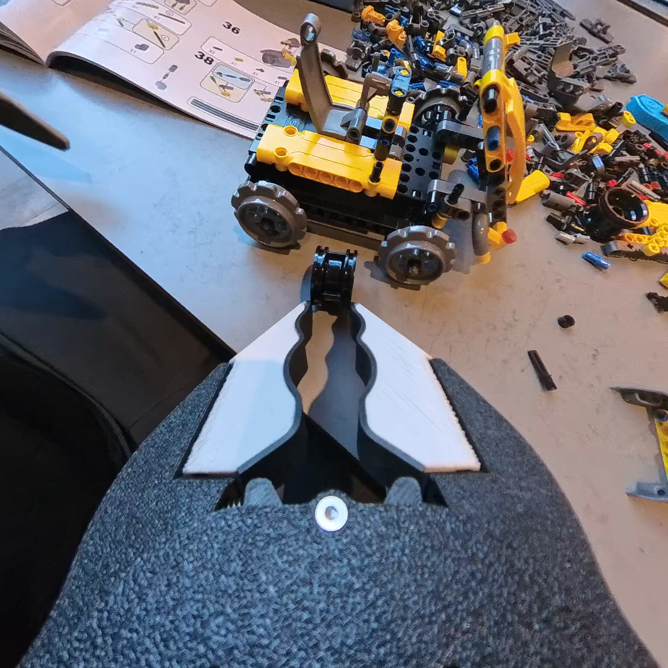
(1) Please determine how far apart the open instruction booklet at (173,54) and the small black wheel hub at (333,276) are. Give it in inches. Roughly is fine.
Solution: Around 8 inches.
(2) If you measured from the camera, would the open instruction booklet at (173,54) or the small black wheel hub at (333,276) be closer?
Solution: The small black wheel hub.
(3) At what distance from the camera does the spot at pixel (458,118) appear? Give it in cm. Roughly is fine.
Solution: Around 16 centimeters.
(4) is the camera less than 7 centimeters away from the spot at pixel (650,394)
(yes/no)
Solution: No.
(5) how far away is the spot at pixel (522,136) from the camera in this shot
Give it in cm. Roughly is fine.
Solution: Around 13 centimeters.
